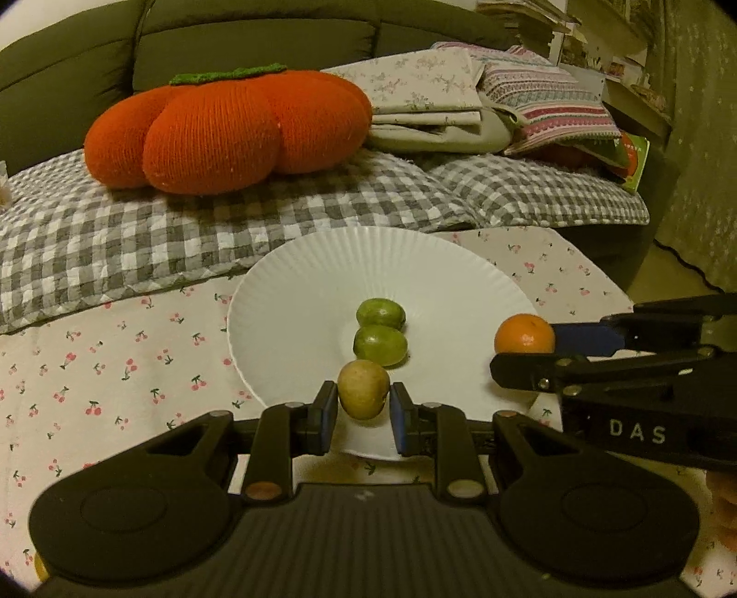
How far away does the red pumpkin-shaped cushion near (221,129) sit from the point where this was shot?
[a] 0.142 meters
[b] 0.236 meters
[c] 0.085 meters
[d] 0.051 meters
[b] 0.236 meters
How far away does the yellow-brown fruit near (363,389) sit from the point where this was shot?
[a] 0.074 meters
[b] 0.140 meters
[b] 0.140 meters
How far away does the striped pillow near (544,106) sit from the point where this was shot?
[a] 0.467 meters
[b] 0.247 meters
[a] 0.467 meters
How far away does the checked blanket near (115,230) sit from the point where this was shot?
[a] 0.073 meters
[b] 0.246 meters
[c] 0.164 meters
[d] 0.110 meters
[b] 0.246 meters
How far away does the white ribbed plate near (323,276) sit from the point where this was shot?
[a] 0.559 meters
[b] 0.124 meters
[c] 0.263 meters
[c] 0.263 meters
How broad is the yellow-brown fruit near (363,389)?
0.022 meters
